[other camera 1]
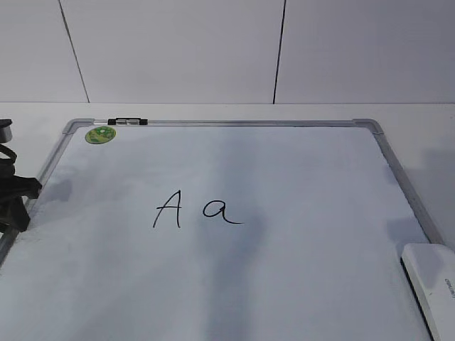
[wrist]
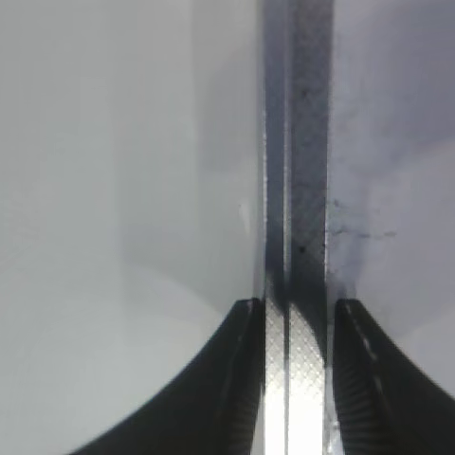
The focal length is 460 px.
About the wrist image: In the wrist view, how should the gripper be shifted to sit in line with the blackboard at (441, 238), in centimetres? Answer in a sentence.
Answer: Shift it 3.8 cm right and 2.2 cm up.
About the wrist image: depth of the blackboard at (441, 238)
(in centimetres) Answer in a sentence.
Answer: It's about 12.3 cm away.
